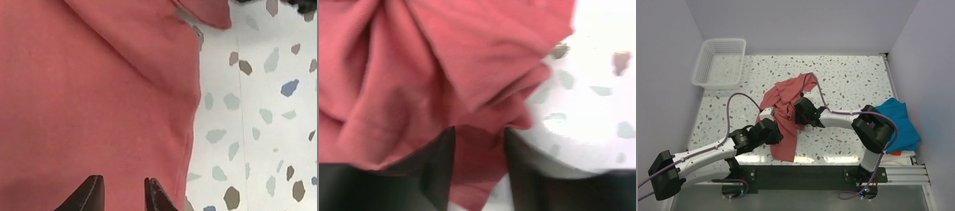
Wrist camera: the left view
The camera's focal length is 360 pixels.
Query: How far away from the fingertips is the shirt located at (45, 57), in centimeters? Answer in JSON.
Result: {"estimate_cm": 9.0}
